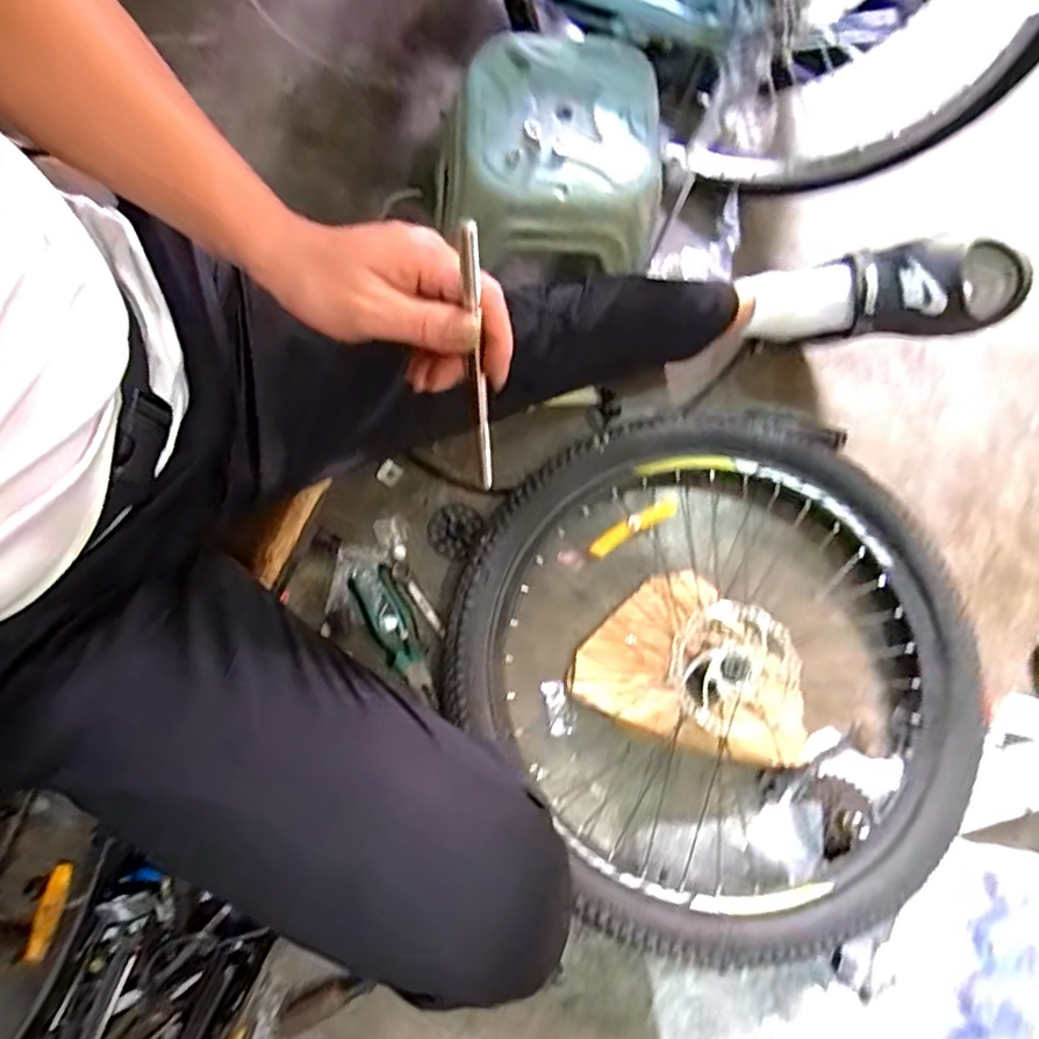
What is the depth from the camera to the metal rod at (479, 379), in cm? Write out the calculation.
Edge pixels: (465, 220), (491, 489)
Actual span parallel to the image plane ≈ 16.0 cm
Apparent span = sqrt((491 - 465)^2 + (489 - 220)^2) = 270 px
Focal length ≈ 650 px
Depth = focal length * actual span / apparent span = 650 * 16.0 / 270 = 38.5 cm
